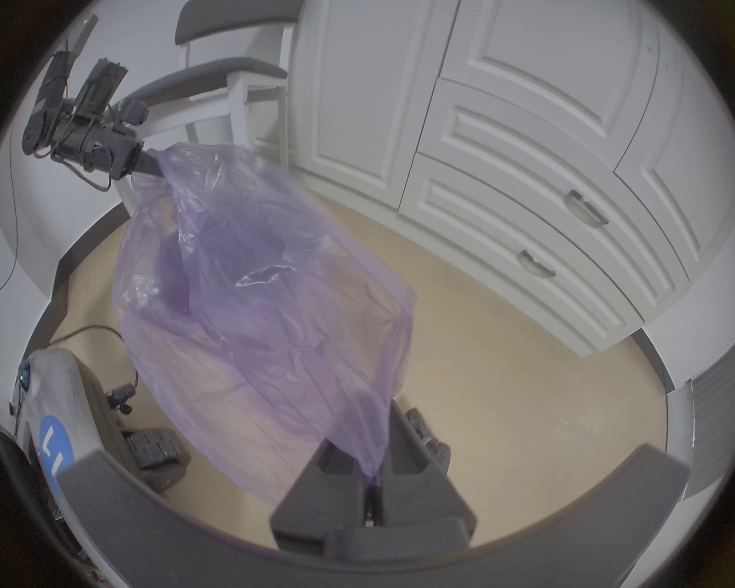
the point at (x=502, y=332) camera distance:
46.9cm
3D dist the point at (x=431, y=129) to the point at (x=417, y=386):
55.3cm
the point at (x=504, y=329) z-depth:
47.8cm
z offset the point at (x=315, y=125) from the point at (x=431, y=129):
14.1cm
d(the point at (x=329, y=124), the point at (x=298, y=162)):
22.0cm
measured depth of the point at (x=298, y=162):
63.7cm
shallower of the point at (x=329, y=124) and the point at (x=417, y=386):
The point at (x=417, y=386)
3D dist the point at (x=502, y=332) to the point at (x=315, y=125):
82.2cm
